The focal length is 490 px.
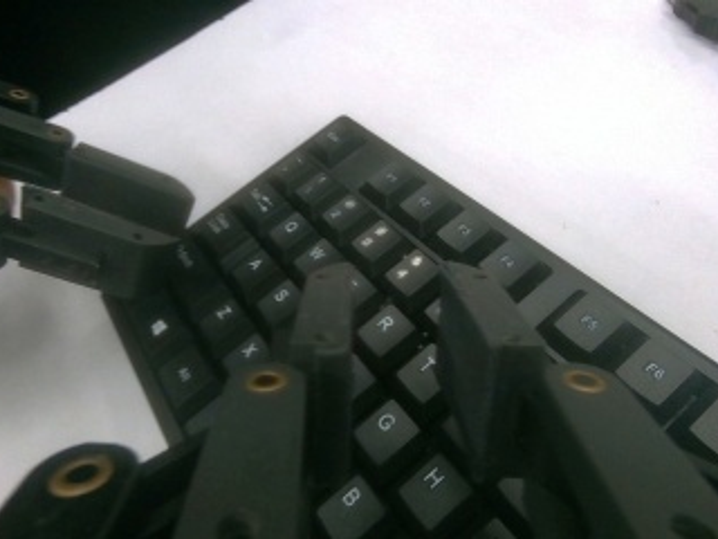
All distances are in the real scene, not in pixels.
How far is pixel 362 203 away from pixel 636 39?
0.528 ft

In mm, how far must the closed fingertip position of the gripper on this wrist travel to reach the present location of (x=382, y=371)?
35

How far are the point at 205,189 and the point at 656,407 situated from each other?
20.1 centimetres

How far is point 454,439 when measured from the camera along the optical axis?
0.123 meters

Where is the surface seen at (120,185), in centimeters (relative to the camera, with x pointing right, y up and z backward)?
(-7.8, 2.8, -15.8)

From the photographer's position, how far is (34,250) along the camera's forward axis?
0.132 metres

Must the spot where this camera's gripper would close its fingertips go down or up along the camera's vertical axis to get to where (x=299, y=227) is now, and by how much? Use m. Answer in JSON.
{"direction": "up", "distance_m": 0.024}

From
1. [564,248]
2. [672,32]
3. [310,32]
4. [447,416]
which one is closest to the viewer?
[447,416]

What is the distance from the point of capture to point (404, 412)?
13.0 cm

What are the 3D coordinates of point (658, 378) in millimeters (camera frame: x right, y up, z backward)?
(73, -27, -119)

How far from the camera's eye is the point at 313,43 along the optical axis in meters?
0.290

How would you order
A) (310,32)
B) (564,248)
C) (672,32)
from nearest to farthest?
1. (564,248)
2. (672,32)
3. (310,32)

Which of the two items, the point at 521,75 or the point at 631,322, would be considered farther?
the point at 521,75

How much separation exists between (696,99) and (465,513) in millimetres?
188

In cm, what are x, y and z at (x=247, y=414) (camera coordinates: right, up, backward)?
(-1.4, -1.8, -6.0)

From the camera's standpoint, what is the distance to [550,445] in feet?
0.216

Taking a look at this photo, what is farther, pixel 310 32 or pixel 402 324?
pixel 310 32

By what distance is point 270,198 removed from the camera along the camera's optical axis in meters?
0.191

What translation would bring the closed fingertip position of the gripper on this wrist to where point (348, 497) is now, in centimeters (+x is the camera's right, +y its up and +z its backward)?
(-1.0, -4.9, -0.9)

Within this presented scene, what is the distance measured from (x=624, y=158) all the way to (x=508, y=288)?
8.9cm

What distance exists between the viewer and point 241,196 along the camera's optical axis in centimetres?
20.0

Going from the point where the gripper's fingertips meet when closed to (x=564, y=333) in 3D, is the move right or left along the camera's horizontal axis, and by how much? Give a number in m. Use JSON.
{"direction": "right", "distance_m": 0.048}

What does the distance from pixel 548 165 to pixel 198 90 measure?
20.5 centimetres

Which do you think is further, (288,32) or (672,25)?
(288,32)

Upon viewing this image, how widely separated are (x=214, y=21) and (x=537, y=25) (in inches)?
9.47

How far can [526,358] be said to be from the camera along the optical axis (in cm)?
7.4

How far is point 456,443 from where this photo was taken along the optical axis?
0.122m
